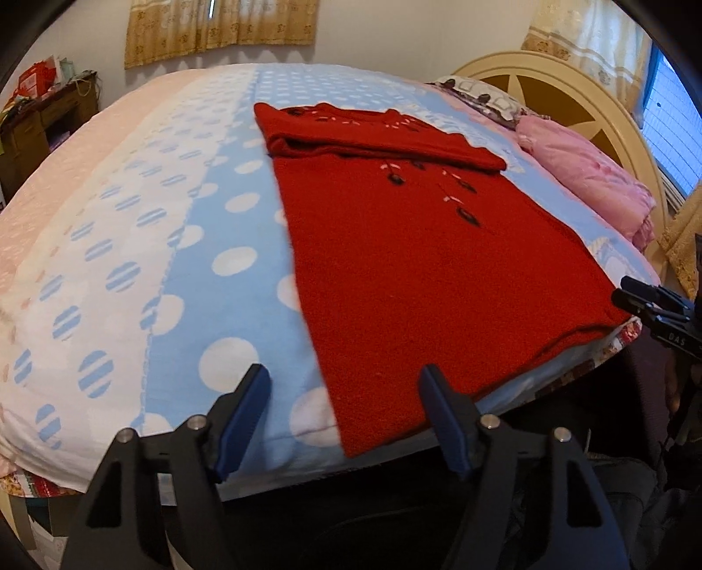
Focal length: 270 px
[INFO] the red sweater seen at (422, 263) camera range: 17.0 cm
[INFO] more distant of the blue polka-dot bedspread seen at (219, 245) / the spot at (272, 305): the blue polka-dot bedspread seen at (219, 245)
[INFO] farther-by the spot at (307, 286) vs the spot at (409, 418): 4.1 cm
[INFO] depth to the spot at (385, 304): 14.4 cm
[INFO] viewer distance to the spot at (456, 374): 12.2 cm
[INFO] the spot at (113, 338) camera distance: 11.3 cm
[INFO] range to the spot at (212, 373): 11.6 cm
